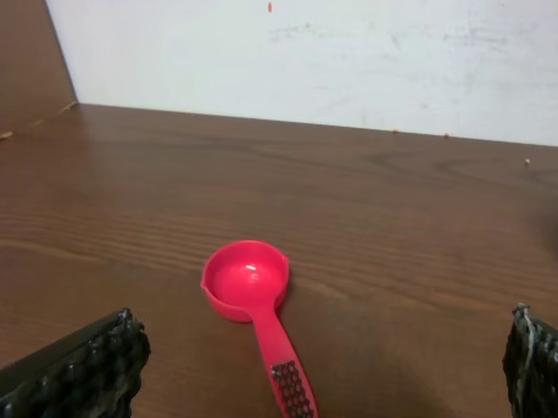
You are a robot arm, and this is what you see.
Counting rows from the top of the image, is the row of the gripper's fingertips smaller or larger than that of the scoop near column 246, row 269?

The row number is larger for the gripper's fingertips.

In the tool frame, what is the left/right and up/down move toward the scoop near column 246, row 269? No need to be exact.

Move 7 cm left and 12 cm down.

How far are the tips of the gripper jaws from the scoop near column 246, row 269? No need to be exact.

Around 24 cm to the scoop near column 246, row 269.

